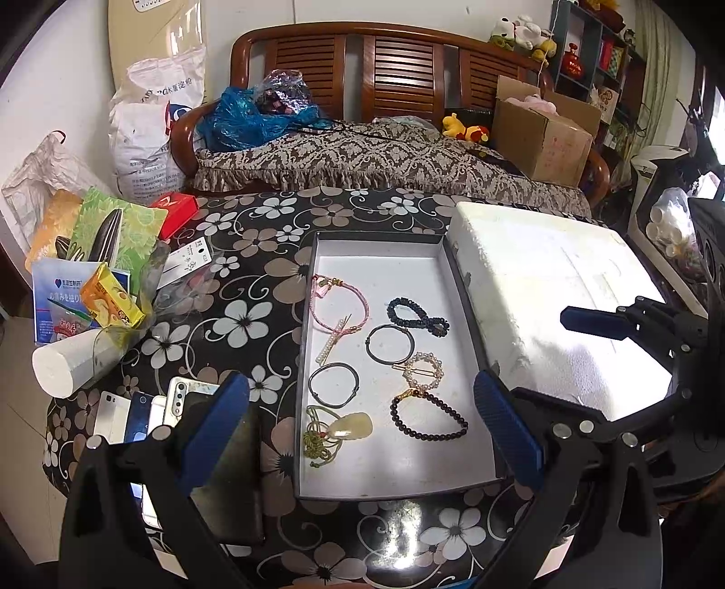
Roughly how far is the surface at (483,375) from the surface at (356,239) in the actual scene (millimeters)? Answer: Around 279 mm
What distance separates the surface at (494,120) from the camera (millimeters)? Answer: Around 1010 mm
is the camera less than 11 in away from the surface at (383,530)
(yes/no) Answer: Yes
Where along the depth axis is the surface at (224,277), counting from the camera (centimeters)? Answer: Around 34.5 cm
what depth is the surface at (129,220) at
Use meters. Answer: Around 0.246 m
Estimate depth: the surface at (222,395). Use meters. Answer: Around 0.087 m
